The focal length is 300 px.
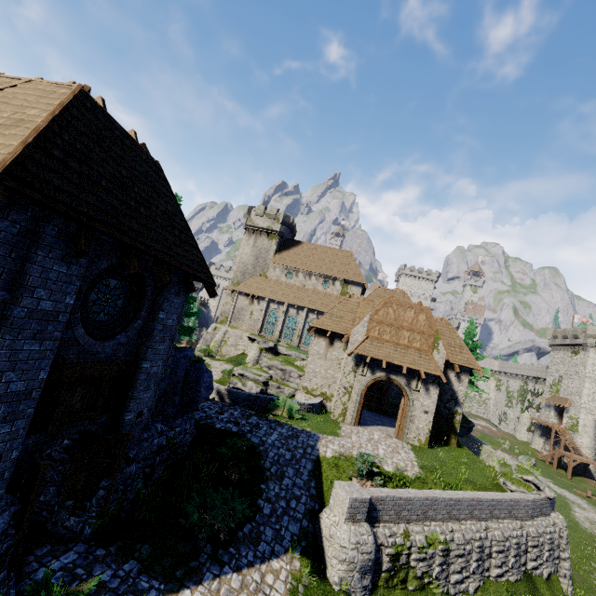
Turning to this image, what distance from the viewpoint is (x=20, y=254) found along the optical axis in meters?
5.03

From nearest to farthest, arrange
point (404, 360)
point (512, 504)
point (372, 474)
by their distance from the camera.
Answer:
point (372, 474) < point (512, 504) < point (404, 360)

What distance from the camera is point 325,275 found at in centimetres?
4666

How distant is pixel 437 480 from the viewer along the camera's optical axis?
1492cm

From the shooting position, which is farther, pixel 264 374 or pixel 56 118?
pixel 264 374

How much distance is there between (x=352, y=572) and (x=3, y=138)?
14180mm

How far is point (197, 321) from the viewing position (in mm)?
59781

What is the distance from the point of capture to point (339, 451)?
1433 centimetres

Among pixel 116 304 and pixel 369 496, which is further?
pixel 369 496

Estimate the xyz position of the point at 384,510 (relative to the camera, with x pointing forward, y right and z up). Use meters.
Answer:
(11.32, 3.27, -8.08)

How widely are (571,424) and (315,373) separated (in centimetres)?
5222

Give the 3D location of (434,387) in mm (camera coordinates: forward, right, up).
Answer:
(19703, 9020, -5942)

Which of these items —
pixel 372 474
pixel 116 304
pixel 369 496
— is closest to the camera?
pixel 116 304

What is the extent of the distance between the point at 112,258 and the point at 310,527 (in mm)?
11142

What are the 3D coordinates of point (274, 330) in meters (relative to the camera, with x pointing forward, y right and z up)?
(43.44, -3.46, -4.68)

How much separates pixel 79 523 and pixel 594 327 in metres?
67.6

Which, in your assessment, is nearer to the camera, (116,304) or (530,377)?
(116,304)

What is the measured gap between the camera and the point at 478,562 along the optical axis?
12.8m

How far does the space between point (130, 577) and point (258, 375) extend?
20647 mm

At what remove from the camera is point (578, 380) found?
163 ft

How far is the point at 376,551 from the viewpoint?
10.6 m

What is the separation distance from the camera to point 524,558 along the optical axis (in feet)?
46.8

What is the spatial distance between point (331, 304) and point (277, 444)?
98.8ft
